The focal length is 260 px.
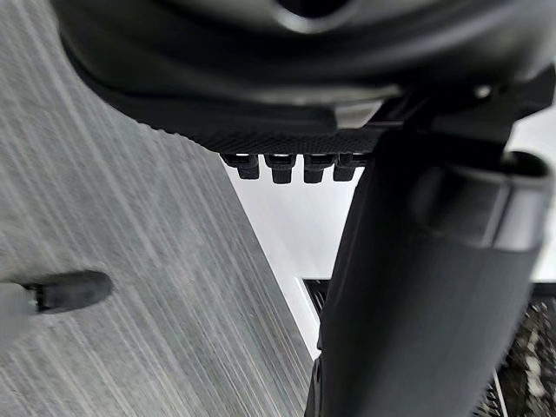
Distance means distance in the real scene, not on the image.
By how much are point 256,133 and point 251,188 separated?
2.192 feet

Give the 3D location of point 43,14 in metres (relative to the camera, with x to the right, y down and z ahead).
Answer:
(-0.512, -0.428, 0.515)

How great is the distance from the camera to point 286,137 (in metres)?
0.072

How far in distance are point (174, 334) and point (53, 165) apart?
43.6cm

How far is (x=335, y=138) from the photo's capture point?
0.071 m

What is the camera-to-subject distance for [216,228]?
0.726 metres

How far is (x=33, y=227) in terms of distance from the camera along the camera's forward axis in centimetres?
47.4

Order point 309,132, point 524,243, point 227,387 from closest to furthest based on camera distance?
point 524,243 → point 309,132 → point 227,387

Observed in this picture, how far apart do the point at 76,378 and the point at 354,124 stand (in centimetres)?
68.5

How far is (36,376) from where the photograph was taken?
45.5 cm

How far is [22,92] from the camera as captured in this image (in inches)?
19.00

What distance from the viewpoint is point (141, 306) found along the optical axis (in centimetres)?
57.6

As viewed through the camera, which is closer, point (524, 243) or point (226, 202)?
point (524, 243)

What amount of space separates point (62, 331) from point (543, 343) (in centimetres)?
84.8

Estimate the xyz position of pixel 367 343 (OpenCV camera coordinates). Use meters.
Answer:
(0.017, 0.027, 0.059)

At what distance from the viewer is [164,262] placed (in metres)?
0.621

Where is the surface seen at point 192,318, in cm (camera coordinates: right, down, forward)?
(-24.7, 24.2, 64.8)

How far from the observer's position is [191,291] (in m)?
0.655

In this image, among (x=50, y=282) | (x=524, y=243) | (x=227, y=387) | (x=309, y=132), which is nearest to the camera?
(x=524, y=243)

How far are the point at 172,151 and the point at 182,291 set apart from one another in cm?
35.5

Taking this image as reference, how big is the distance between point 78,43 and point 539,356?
25.84 inches

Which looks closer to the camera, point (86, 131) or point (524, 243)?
point (524, 243)
